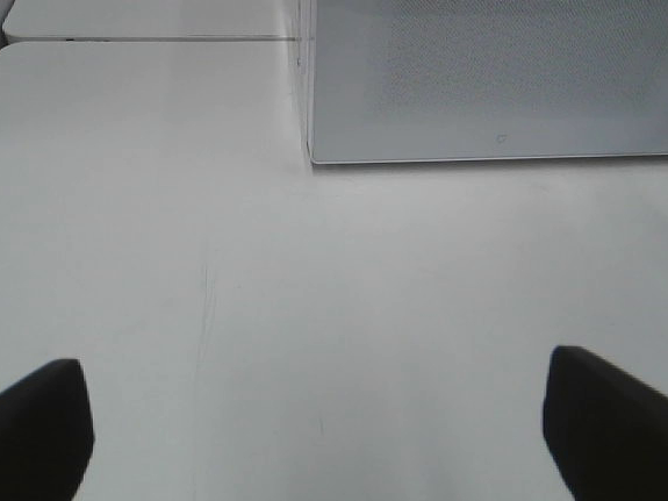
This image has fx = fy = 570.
1. Lateral offset, tool tip to the microwave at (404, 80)?
A. left 0.072 m B. right 0.072 m
B
2. Compute the distance along the gripper's forward axis from the finger tips to the microwave.
A. 0.391 m B. 0.614 m
A
3. In this wrist-cam shot, should you move up or down to point straight at the microwave?
A. down B. up
B
